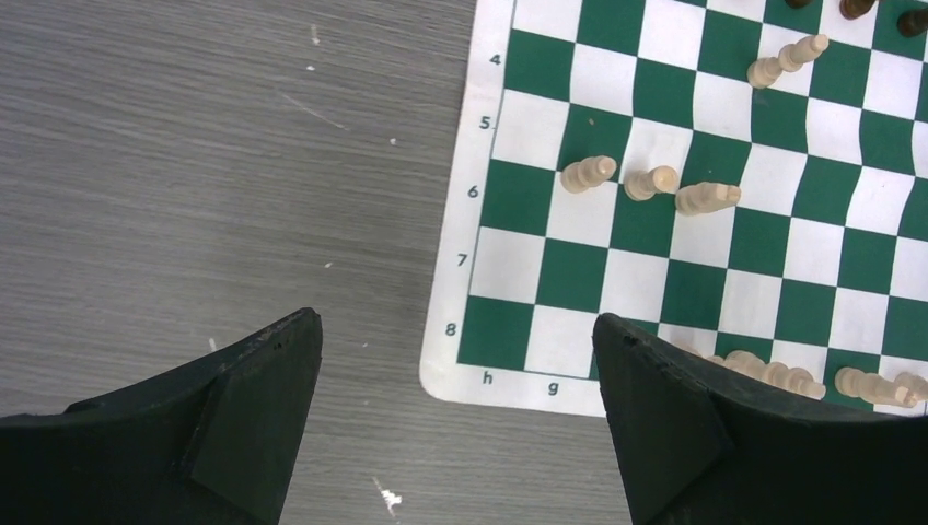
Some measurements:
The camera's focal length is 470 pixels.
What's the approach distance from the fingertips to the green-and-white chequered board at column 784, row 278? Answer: The green-and-white chequered board lies ahead of the gripper tips, along the gripper axis, by 90 millimeters.
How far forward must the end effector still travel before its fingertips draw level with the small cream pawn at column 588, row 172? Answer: The forward distance from the fingertips along the gripper's pointing direction to the small cream pawn at column 588, row 172 is 100 millimeters.
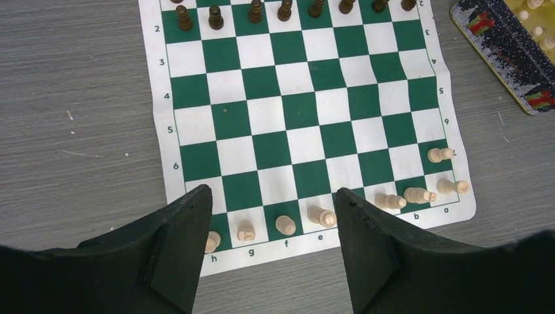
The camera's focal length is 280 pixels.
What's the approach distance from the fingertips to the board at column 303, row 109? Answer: The board at column 303, row 109 lies ahead of the gripper tips, along the gripper axis, by 155 millimeters.
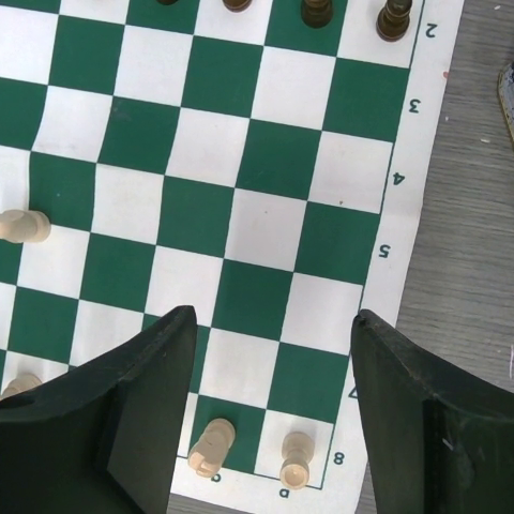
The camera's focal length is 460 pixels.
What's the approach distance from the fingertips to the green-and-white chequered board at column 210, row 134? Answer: The green-and-white chequered board lies ahead of the gripper tips, along the gripper axis, by 121 millimeters.
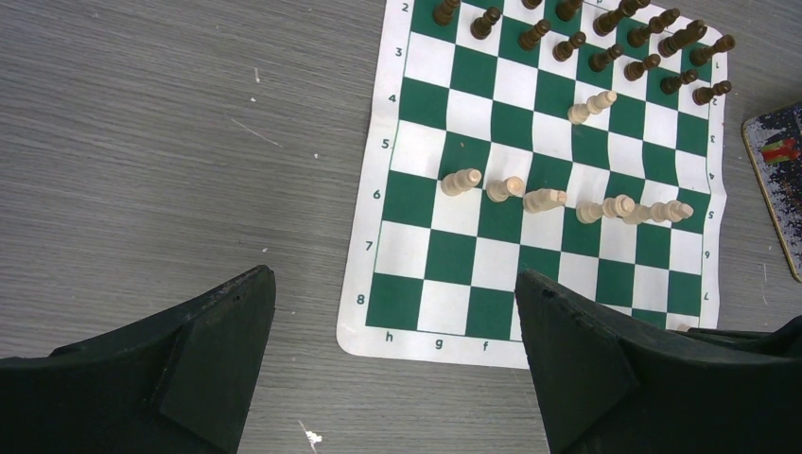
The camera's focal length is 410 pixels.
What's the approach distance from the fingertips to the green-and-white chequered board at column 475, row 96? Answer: The green-and-white chequered board lies ahead of the gripper tips, along the gripper axis, by 200 millimeters.
